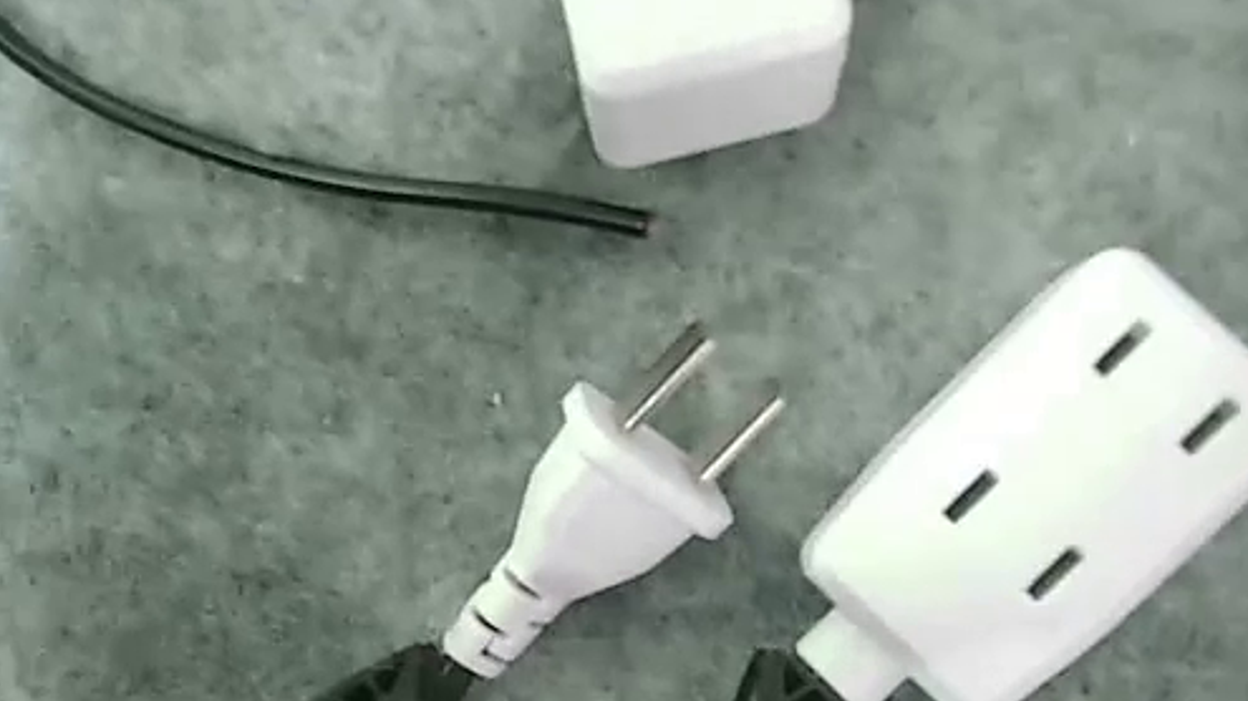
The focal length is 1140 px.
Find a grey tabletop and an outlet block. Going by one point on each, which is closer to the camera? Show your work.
Grey tabletop: at (84, 379), depth ≈ 18.7 cm
Outlet block: at (1055, 492), depth ≈ 13.3 cm
Comparison: 13.3 < 18.7
Closer: outlet block
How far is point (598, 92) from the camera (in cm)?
13.5
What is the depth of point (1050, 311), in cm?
13.5
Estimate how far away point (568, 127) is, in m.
0.17
